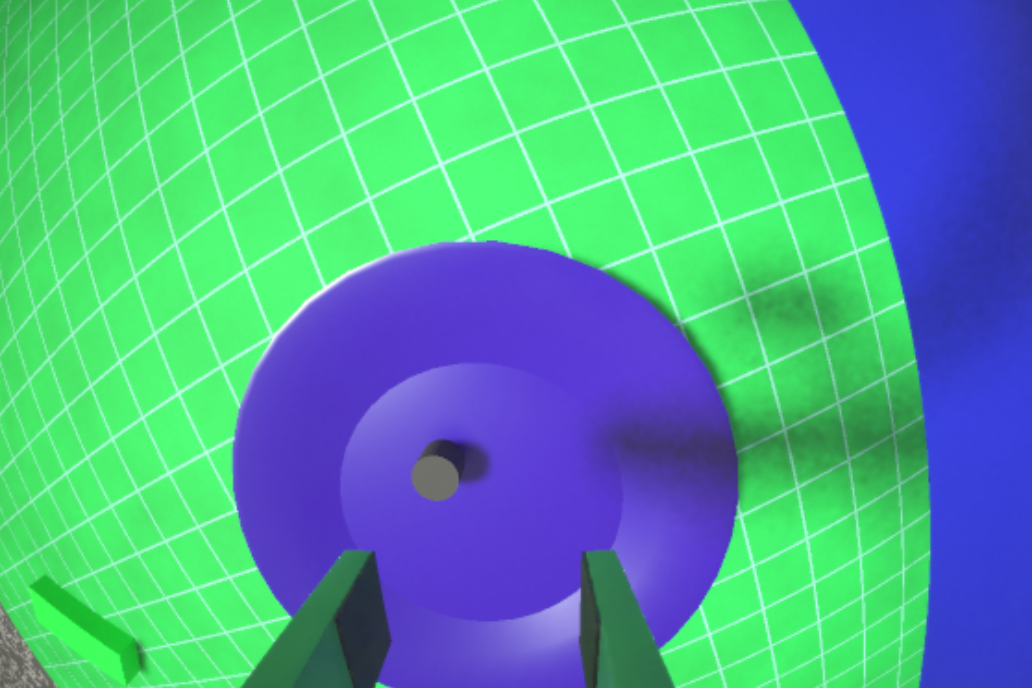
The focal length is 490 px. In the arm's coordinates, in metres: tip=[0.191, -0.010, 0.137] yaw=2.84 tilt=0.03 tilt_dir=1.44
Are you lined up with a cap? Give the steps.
Cap: at (439, 470)
Where the gripper would land: (504, 423)
Gap right in the image: about -0.025 m
Gap up in the image: about -0.012 m
Image right, in the arm's axes = (cos(yaw), sin(yaw)) = (cos(2.84), sin(2.84)) = (-0.955, 0.297)
Image up, in the arm's axes = (-sin(yaw), cos(yaw)) = (-0.297, -0.955)
Move = gap right * image right + gap up * image up = -0.025 * (-0.955, 0.297) + (-0.012) * (-0.297, -0.955) = (0.027, 0.004) m
Goal = tip + move = (0.191, -0.010) + (0.027, 0.004) = (0.218, -0.006) m
Distance to move = sqrt(0.027^2 + 0.004^2) = 0.027 m
Lined up (within 0.02 m)? 0.027 >= 0.02, so no
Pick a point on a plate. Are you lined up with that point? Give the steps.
Plate: at (535, 437)
Where the gripper would land: (504, 423)
Gap right in the image: about 0.012 m
Gap up in the image: about -0.006 m
Image right, in the arm's axes = (cos(yaw), sin(yaw)) = (cos(2.84), sin(2.84)) = (-0.955, 0.297)
Image up, in the arm's axes = (-sin(yaw), cos(yaw)) = (-0.297, -0.955)
Move = gap right * image right + gap up * image up = 0.012 * (-0.955, 0.297) + (-0.006) * (-0.297, -0.955) = (-0.010, 0.009) m
Goal = tip + move = (0.191, -0.010) + (-0.010, 0.009) = (0.181, -0.001) m
Distance to move = sqrt((-0.010)^2 + 0.009^2) = 0.013 m
Lined up (within 0.02 m)? 0.013 < 0.02, so yes
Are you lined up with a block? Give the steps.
Block: at (86, 629)
Where the gripper would land: (504, 423)
Gap right in the image: about -0.304 m
Gap up in the image: about -0.144 m
Image right, in the arm's axes = (cos(yaw), sin(yaw)) = (cos(2.84), sin(2.84)) = (-0.955, 0.297)
Image up, in the arm's axes = (-sin(yaw), cos(yaw)) = (-0.297, -0.955)
Move = gap right * image right + gap up * image up = -0.304 * (-0.955, 0.297) + (-0.144) * (-0.297, -0.955) = (0.333, 0.047) m
Goal = tip + move = (0.191, -0.010) + (0.333, 0.047) = (0.524, 0.037) m
Distance to move = sqrt(0.333^2 + 0.047^2) = 0.336 m
Lined up (within 0.02 m)? 0.336 >= 0.02, so no
